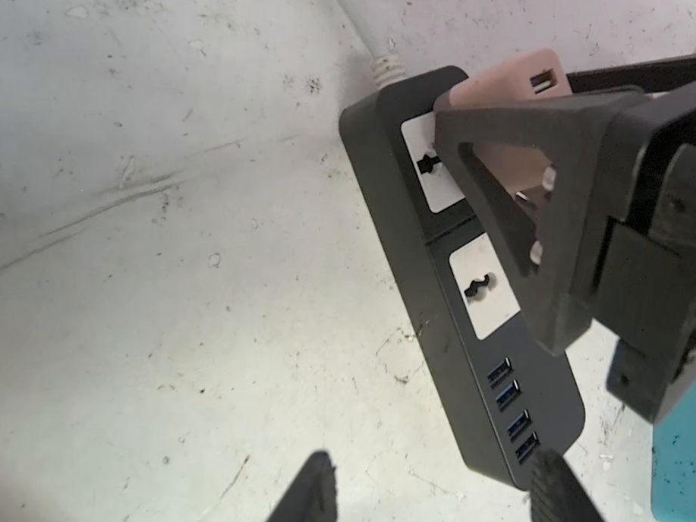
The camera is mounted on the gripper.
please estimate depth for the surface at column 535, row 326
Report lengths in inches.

It's about 5.5 inches away.

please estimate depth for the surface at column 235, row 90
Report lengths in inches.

It's about 7.5 inches away.

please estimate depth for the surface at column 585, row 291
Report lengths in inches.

It's about 4.6 inches away.

